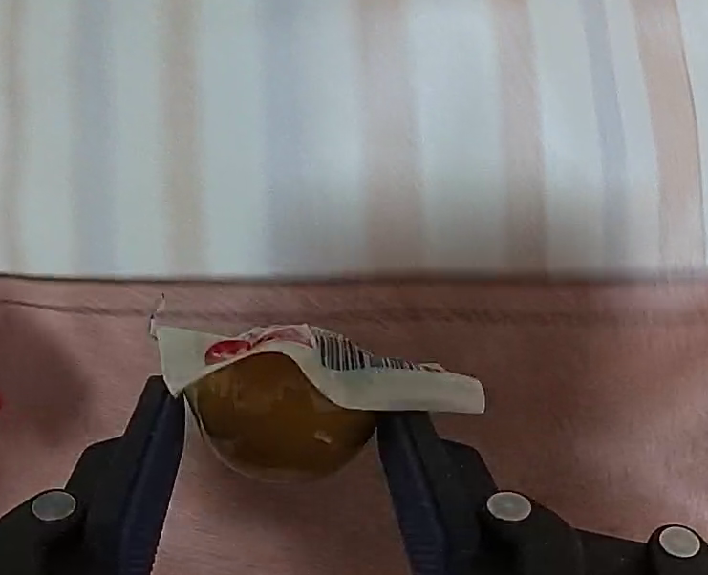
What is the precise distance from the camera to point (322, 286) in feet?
0.531

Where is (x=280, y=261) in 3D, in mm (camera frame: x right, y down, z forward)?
(-20, -7, 164)

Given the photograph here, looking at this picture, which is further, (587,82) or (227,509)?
(227,509)

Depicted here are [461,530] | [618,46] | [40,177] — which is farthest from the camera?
[40,177]

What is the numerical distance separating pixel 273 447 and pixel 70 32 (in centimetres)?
16.3

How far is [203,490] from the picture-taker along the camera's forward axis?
0.188 m

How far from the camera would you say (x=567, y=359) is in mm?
150

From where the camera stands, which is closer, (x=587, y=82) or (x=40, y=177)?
(x=587, y=82)

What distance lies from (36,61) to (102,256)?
0.081 metres

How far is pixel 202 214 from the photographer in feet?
0.552

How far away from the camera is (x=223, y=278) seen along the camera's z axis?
6.62 inches

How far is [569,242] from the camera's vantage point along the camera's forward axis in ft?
0.473

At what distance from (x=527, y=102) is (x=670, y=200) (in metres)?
0.046

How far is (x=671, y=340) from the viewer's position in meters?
0.141

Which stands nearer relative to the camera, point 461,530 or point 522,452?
point 461,530

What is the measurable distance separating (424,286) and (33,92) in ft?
0.507

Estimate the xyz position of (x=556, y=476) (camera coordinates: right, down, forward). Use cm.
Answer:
(5.9, 5.4, 15.6)

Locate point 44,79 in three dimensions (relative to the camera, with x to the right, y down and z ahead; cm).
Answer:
(-11.1, -7.4, 18.2)

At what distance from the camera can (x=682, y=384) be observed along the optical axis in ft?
0.468

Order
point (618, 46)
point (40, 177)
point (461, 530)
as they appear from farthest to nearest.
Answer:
point (40, 177) > point (618, 46) > point (461, 530)

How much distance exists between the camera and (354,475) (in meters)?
0.173

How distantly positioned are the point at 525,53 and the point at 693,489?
0.133m

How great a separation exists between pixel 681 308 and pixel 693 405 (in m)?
0.029
